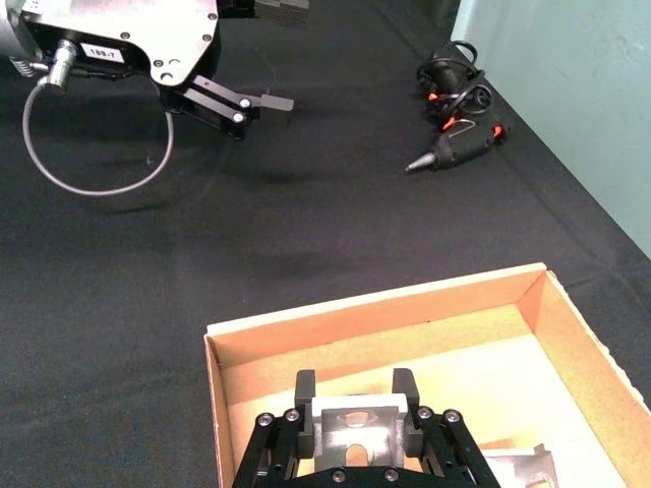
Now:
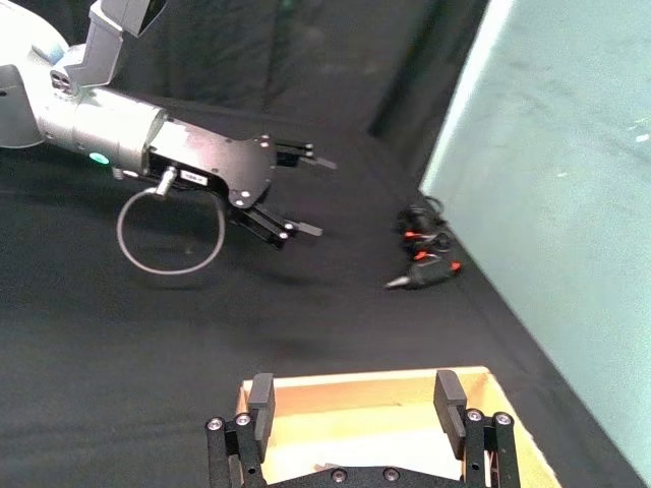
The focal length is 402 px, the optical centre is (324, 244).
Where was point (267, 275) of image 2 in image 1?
[250, 176]
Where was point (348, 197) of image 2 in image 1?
[353, 61]
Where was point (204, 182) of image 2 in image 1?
[119, 57]
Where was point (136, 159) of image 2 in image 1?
[10, 35]
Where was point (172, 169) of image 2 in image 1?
[66, 44]
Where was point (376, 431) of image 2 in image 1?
[399, 360]
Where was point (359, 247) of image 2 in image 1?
[370, 124]
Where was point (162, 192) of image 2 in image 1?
[57, 81]
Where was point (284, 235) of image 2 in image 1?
[239, 117]
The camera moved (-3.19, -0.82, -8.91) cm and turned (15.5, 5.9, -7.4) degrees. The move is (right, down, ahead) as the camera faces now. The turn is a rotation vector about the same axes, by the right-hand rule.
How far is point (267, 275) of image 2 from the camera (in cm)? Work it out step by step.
Same point in image 1: (250, 176)
Lens distortion: small
With the camera's turn undone = (250, 176) rotated by (-15.5, -5.9, 7.4) degrees = (210, 273)
Disparity in x = 210 - 267 = -57 px
Pixels from centre = 210 - 324 = -114 px
Depth = (focal length * move right - pixels from centre * move ahead) / disparity = (402 * (-3.19) - (-114) * (-8.91)) / (-57) = (-1282.38 - 1015.74) / (-57) = -2298.12 / (-57) = 40.3 cm
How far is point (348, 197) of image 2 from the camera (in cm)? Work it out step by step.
Same point in image 1: (353, 61)
Lens distortion: small
With the camera's turn undone = (353, 61) rotated by (-15.5, -5.9, 7.4) degrees = (326, 183)
Disparity in x = 326 - 348 = -22 px
Pixels from centre = 326 - 324 = 2 px
Depth = (focal length * move right - pixels from centre * move ahead) / disparity = (402 * (-3.19) - 2 * (-8.91)) / (-22) = (-1282.38 - (-17.82)) / (-22) = -1264.56 / (-22) = 57.5 cm
